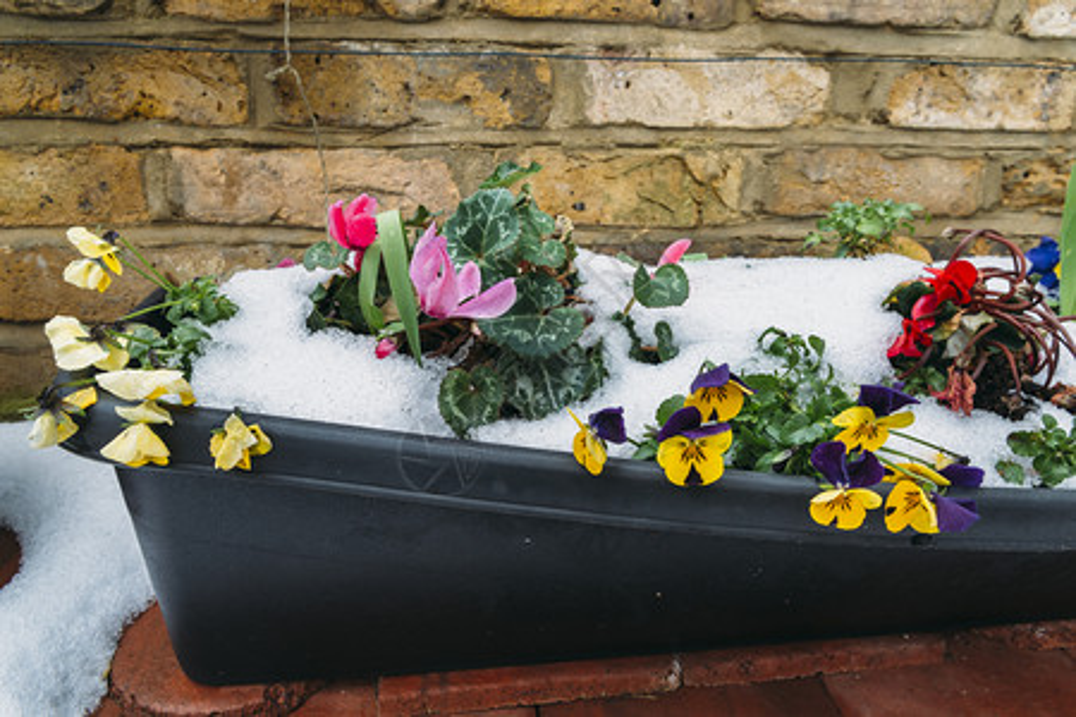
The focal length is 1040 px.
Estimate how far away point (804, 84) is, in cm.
90.1
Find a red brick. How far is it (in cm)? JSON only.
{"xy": [809, 658], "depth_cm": 62.3}
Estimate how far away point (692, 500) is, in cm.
52.3
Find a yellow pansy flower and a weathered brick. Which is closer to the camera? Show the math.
Yellow pansy flower: pixel (692, 448), depth ≈ 51.6 cm
Weathered brick: pixel (300, 185), depth ≈ 86.4 cm
Comparison: 51.6 < 86.4
Answer: yellow pansy flower
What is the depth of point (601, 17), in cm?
85.3
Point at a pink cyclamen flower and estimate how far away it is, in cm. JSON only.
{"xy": [453, 283], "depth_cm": 54.9}
